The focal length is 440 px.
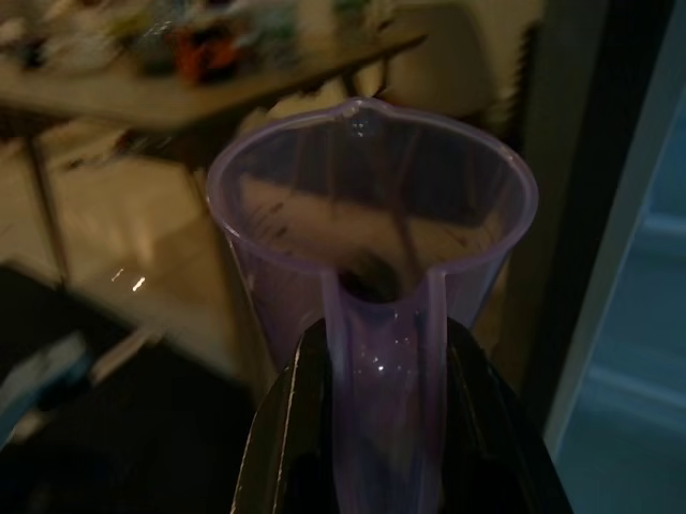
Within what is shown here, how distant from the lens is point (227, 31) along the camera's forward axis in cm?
87.1

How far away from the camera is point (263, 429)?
7.0 centimetres

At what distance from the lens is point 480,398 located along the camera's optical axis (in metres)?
0.072

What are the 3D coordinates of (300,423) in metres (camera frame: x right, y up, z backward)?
(-0.007, -0.027, -0.069)

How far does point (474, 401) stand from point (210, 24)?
966 mm

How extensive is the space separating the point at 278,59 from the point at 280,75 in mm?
81

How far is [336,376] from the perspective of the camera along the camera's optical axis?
81mm

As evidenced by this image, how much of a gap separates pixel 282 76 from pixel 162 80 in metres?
0.258

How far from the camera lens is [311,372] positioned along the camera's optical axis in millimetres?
77

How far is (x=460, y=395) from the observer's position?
7.4cm

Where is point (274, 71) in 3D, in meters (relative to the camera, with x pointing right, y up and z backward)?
(-0.136, 0.372, -0.881)

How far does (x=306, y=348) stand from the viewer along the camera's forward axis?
3.20 inches

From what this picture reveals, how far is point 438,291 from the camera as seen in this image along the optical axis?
0.087m

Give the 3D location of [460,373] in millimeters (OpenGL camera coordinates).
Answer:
(21, -21, -77)

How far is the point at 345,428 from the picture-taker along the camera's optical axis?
88mm
